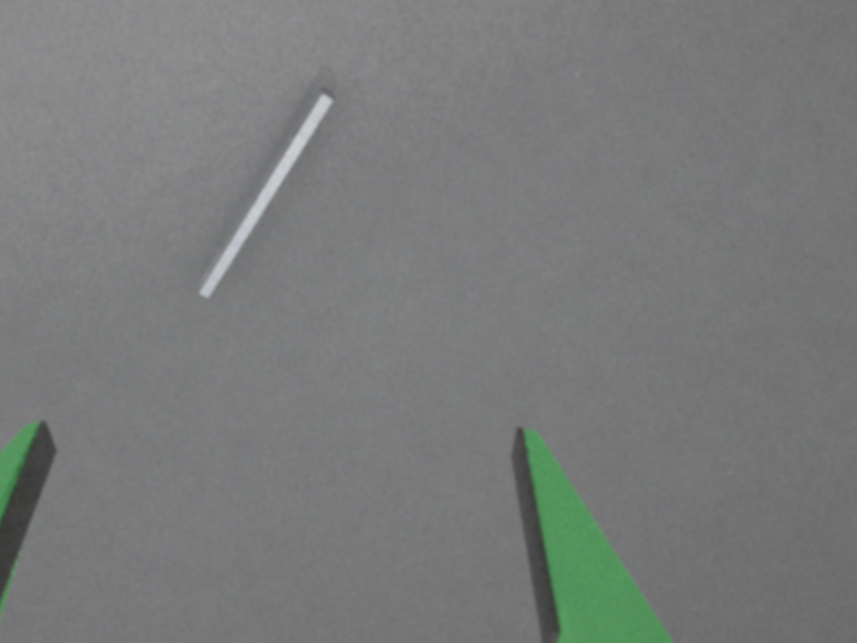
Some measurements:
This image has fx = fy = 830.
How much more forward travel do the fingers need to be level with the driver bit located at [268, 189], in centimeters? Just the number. 9.7
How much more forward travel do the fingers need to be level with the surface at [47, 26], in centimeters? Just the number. 10.7
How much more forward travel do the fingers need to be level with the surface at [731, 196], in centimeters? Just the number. 9.5
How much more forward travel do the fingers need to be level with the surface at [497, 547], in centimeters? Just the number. 9.2
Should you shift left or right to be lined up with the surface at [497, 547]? right
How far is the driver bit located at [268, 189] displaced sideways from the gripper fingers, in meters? left by 0.012
